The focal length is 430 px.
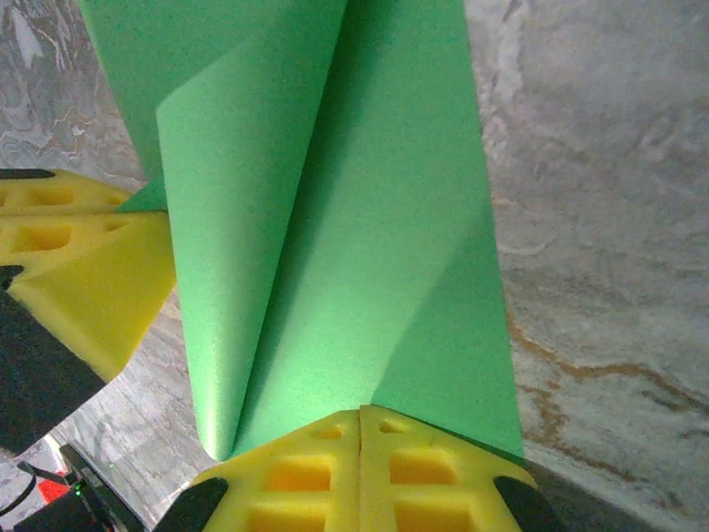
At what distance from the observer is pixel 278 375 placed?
0.353 ft

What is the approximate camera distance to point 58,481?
443 millimetres

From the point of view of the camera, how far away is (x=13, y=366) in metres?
0.09

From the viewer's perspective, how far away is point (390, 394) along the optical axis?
3.33 inches

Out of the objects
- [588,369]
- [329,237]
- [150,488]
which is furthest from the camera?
[150,488]

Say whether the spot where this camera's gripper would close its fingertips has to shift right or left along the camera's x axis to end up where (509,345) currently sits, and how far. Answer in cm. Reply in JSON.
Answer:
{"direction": "right", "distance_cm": 2.2}

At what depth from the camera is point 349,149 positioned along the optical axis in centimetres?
6.9

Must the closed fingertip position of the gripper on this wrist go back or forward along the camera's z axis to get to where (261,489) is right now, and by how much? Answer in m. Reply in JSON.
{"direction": "back", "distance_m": 0.030}

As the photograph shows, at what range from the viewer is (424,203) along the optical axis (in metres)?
0.06

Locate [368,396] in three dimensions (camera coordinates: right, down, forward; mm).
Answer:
(3, 27, 89)

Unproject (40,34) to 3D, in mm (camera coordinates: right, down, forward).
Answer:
(-102, -75, 138)

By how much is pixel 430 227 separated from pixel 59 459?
617 mm

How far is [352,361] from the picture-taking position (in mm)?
88

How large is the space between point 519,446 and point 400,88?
5.8 cm

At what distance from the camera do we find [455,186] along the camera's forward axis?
0.06 meters

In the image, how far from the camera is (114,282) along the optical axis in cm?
9.8

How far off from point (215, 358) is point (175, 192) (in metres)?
0.04

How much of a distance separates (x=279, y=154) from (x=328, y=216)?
1.4 centimetres

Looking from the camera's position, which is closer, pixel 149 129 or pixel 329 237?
pixel 329 237

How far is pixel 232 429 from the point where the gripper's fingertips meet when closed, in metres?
0.05

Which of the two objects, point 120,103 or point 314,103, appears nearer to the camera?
point 314,103

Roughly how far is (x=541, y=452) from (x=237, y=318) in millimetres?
63

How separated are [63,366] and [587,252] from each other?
0.11 m

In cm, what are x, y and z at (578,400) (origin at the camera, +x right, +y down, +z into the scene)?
(3.1, 1.9, 6.0)

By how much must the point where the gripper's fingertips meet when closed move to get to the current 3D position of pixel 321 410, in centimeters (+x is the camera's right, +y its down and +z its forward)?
(-0.9, -0.1, 0.9)

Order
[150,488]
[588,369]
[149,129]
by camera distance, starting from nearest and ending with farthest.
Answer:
[588,369] → [149,129] → [150,488]

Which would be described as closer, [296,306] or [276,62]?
[276,62]
